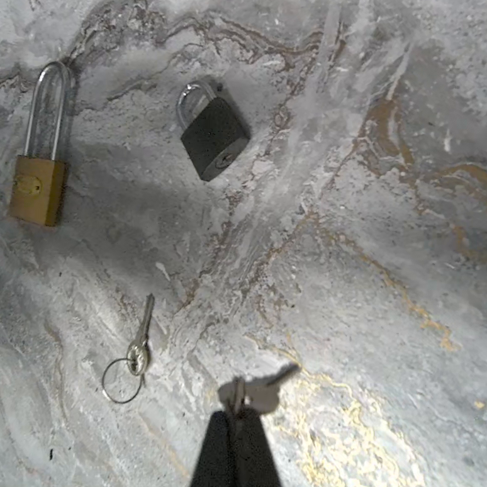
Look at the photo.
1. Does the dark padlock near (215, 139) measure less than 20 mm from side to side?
No
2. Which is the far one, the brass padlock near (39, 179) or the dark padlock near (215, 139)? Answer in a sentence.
The brass padlock is more distant.
